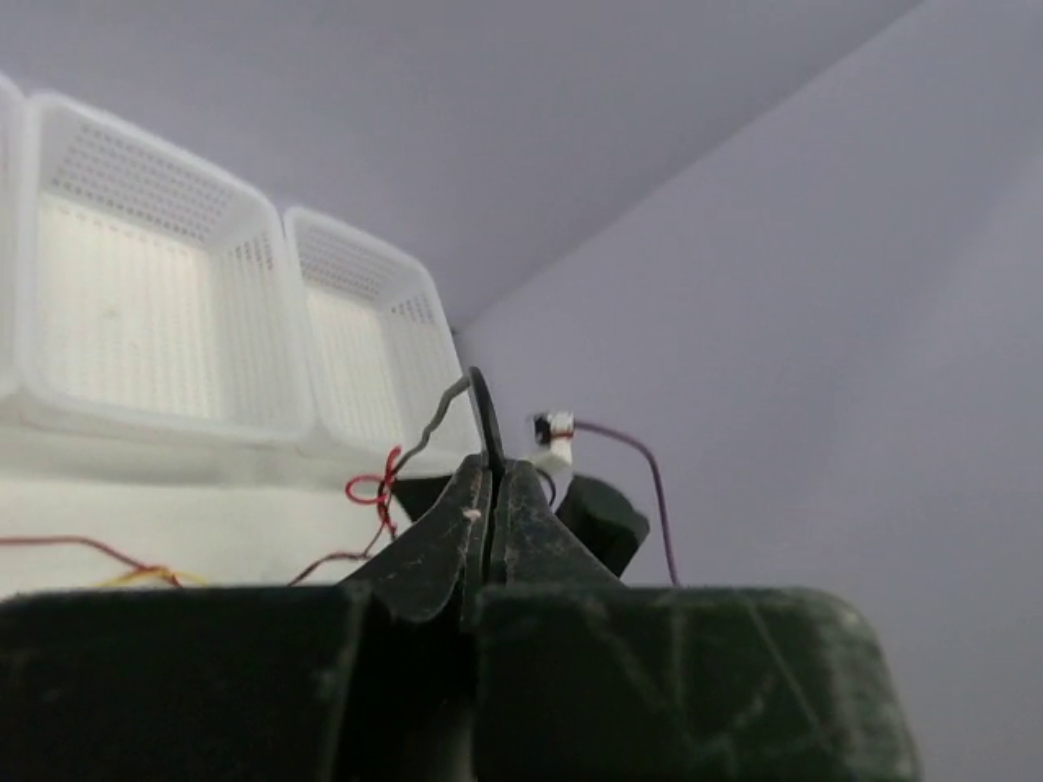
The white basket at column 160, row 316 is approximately 28.3 centimeters in width.
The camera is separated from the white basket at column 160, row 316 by 69.6 centimeters.
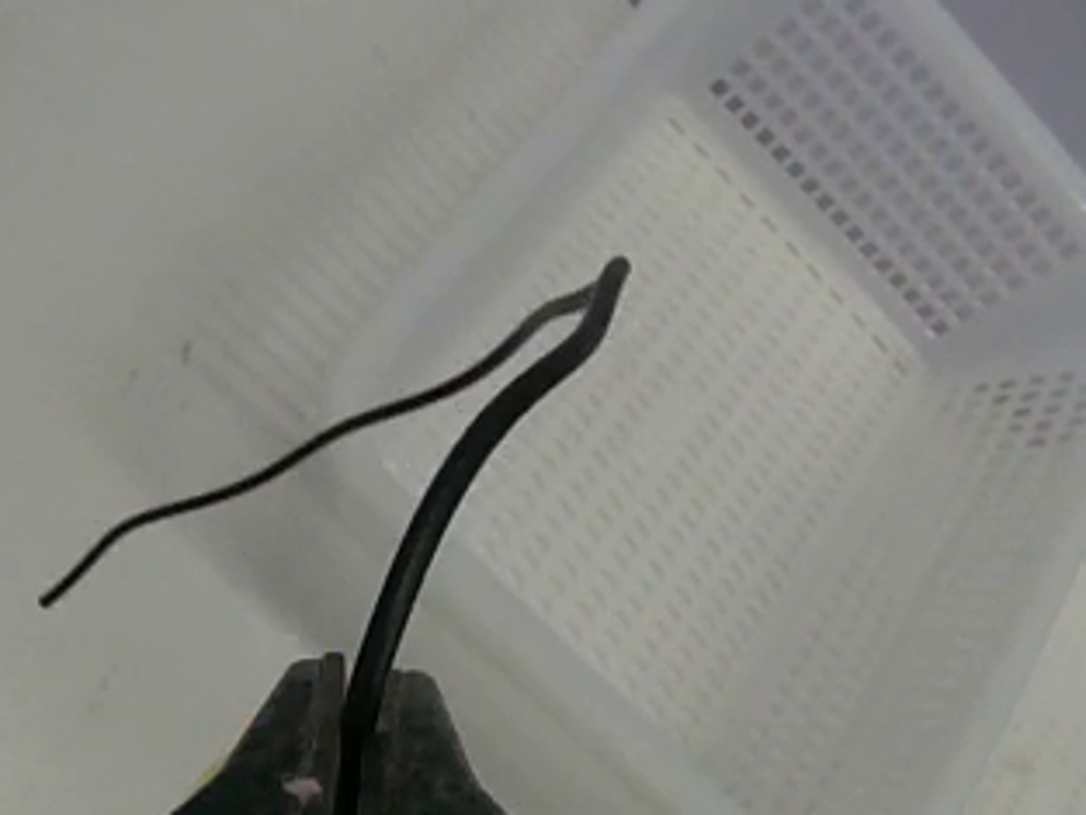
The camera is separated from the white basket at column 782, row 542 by 59.2 centimeters.
